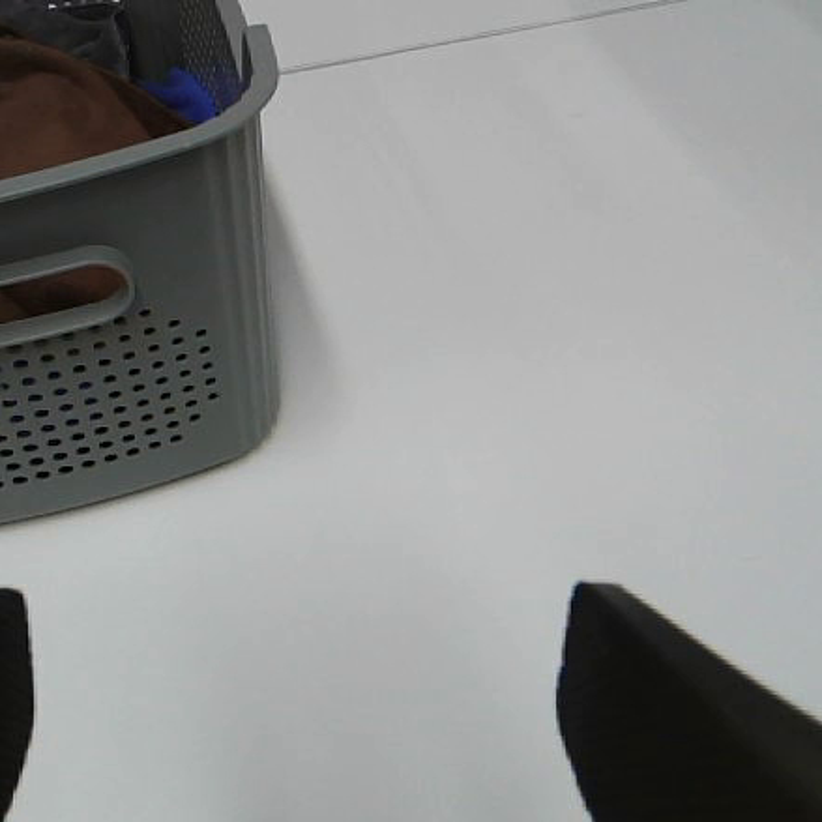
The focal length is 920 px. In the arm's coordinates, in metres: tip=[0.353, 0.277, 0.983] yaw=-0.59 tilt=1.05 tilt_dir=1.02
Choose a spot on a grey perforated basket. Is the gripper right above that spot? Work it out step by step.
Grey perforated basket: at (38, 401)
Spot straight below the gripper: below the picture
Offset right in the picture ≈ -0.110 m
Offset up in the picture ≈ 0.188 m
Picture right, in the arm's axes = (cos(yaw), sin(yaw)) = (cos(-0.59), sin(-0.59)) = (0.831, -0.556)
Picture up, in the arm's axes = (-sin(yaw), cos(yaw)) = (0.556, 0.831)
Move = offset right × picture right + offset up × picture up = -0.110 × (0.831, -0.556) + 0.188 × (0.556, 0.831) = (0.013, 0.217) m
Target = tip + move = (0.353, 0.277) + (0.013, 0.217) = (0.366, 0.494) m
Distance to move = √(0.013² + 0.217²) = 0.217 m
Lined up (within 0.02 m)? 0.217 ≥ 0.02, so no
